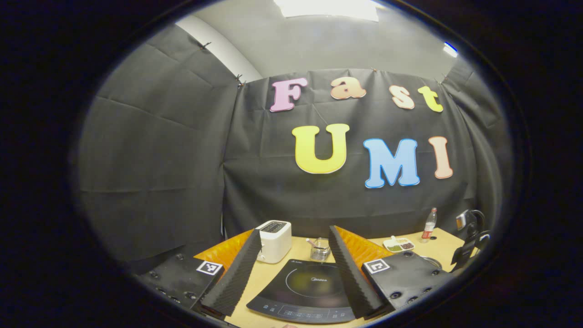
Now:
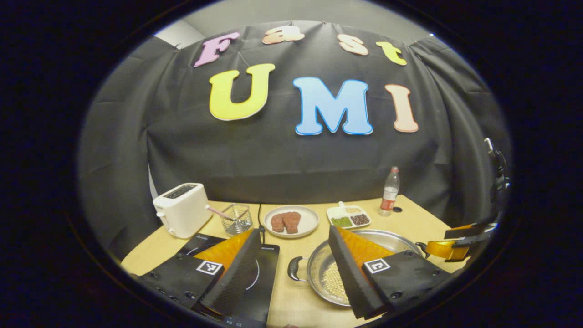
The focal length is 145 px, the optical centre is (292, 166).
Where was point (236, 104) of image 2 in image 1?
[320, 160]
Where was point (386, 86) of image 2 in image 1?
[429, 139]
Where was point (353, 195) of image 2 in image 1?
[402, 230]
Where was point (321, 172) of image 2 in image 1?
[381, 215]
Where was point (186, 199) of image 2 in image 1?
[283, 234]
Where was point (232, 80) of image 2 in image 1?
[313, 136]
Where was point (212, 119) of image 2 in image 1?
[298, 169]
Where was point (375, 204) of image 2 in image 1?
[418, 236]
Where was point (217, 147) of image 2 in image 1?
[301, 193]
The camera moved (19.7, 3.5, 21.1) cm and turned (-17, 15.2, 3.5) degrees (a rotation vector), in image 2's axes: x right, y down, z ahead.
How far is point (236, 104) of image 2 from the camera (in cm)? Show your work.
Same point in image 1: (320, 160)
Lens distortion: too large to triangulate
Estimated depth ≈ 60.4 cm
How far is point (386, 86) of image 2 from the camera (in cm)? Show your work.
Same point in image 1: (429, 139)
Lens distortion: too large to triangulate
Estimated depth ≈ 55.6 cm
